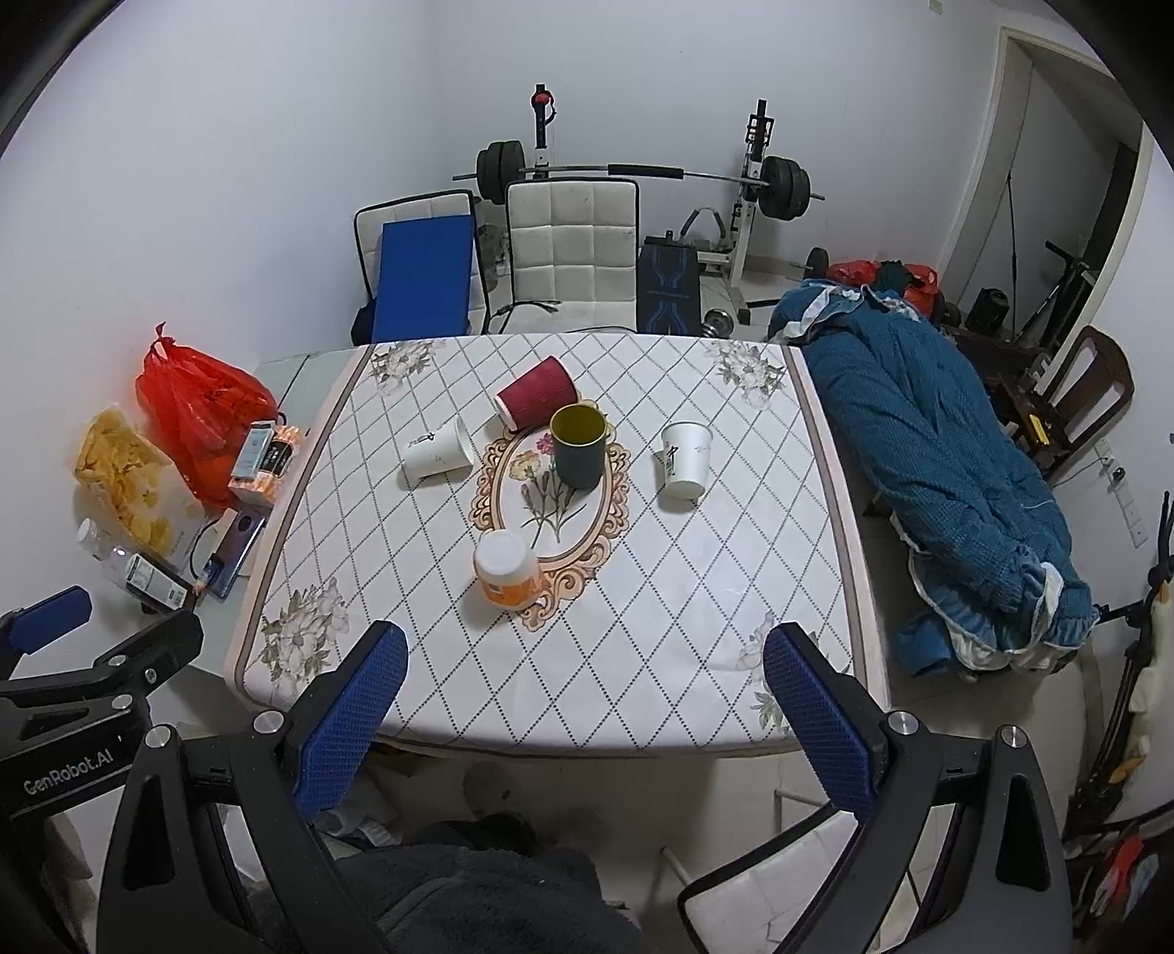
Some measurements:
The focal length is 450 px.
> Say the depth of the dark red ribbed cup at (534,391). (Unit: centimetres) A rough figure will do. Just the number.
66
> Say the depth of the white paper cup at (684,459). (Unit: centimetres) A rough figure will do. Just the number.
60
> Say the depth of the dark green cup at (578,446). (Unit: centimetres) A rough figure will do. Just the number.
55
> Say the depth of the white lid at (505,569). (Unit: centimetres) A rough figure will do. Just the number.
48
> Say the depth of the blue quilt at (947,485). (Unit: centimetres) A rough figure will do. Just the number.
98
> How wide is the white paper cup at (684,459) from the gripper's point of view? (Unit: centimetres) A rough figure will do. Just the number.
7
